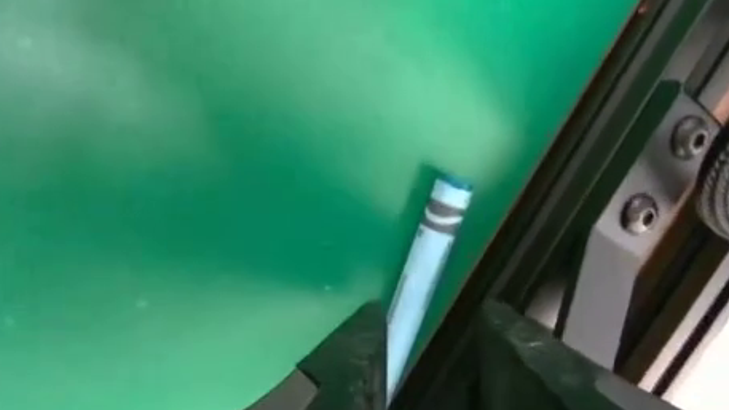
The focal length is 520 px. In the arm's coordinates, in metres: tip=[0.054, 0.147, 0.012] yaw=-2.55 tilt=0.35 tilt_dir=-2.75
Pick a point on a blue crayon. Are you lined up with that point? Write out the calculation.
Blue crayon: pixel (452, 192)
Where the gripper would land: (415, 294)
Gap right in the image: about 0.010 m
Gap up in the image: about 0.024 m
Image right, in the arm's axes = (cos(yaw), sin(yaw)) = (cos(-2.55), sin(-2.55)) = (-0.830, -0.558)
Image up, in the arm's axes = (-sin(yaw), cos(yaw)) = (0.558, -0.830)
Move = gap right * image right + gap up * image up = 0.010 * (-0.830, -0.558) + 0.024 * (0.558, -0.830) = (0.005, -0.026) m
Target = tip + move = (0.054, 0.147) + (0.005, -0.026) = (0.059, 0.121) m
Length of the move = sqrt(0.005^2 + (-0.026)^2) = 0.026 m
Lined up (within 0.02 m)? 0.026 >= 0.02, so no
